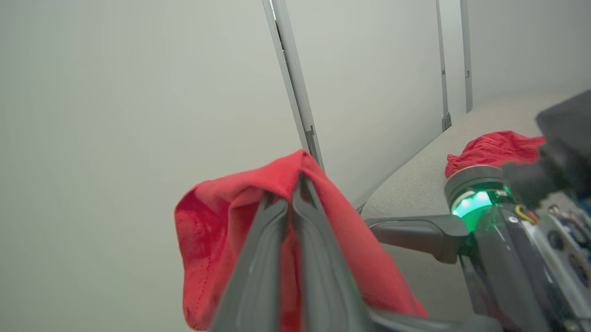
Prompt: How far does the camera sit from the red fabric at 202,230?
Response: 14.4cm.

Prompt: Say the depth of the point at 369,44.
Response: 91.1cm.

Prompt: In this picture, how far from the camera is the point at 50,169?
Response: 39.4cm.

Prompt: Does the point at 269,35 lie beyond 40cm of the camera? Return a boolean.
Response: True

